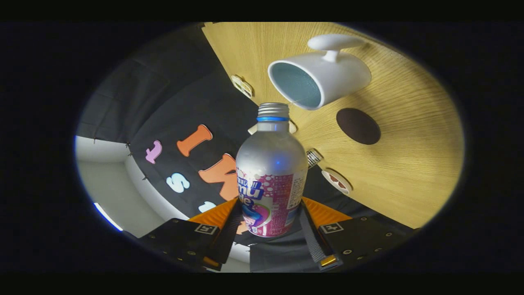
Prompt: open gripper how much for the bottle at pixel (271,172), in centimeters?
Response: 5.7 centimeters

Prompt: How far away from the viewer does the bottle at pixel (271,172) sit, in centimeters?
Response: 9.3 centimeters

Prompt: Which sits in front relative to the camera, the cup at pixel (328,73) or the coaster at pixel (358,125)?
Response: the cup

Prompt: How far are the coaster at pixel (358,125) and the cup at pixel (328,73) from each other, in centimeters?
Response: 14.6 centimeters

